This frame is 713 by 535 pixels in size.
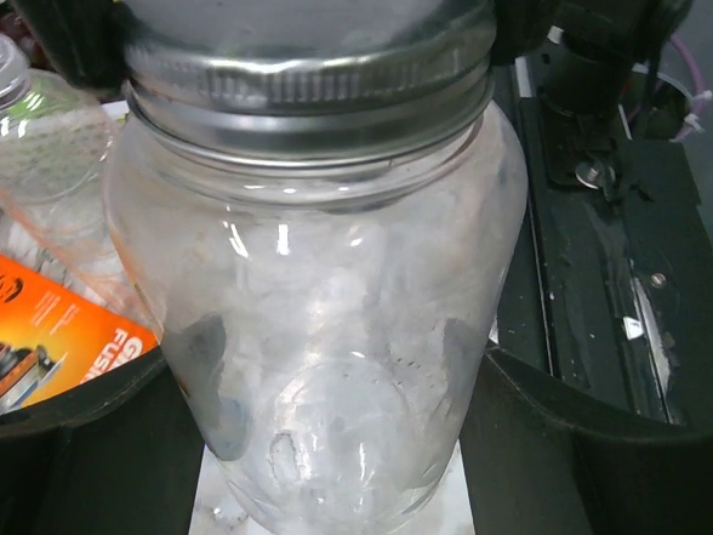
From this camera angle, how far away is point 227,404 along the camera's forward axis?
86 mm

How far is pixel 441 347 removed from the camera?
0.08m

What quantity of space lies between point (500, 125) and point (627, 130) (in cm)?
40.4

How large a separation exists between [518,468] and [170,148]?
7.7cm

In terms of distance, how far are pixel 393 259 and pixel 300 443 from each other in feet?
0.14

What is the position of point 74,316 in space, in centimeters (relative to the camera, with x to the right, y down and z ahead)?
(-18.7, 3.2, 31.2)

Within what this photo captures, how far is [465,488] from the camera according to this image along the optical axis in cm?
27.3

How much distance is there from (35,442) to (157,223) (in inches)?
1.29

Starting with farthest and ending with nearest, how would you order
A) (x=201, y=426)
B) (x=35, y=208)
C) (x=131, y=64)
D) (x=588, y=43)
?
1. (x=588, y=43)
2. (x=35, y=208)
3. (x=201, y=426)
4. (x=131, y=64)

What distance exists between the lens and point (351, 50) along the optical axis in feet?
0.17

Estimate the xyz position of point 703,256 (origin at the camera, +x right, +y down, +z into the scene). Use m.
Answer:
(0.252, -0.008, 0.341)

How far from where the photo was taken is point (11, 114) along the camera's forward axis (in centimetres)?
18.6

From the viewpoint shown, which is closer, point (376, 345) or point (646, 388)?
point (376, 345)

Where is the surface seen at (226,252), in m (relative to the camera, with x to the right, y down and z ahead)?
(-0.017, -0.002, 0.063)

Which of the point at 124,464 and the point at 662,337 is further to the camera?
the point at 662,337

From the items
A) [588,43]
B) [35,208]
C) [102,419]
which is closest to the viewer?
[102,419]

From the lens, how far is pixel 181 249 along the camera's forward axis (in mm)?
64

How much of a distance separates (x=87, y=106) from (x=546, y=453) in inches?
8.96

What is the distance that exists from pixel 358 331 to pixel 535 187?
355mm

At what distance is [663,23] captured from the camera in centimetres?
31.4

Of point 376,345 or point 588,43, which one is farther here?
point 588,43

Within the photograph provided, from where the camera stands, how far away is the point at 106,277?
268 mm

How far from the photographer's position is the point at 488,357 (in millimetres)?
109
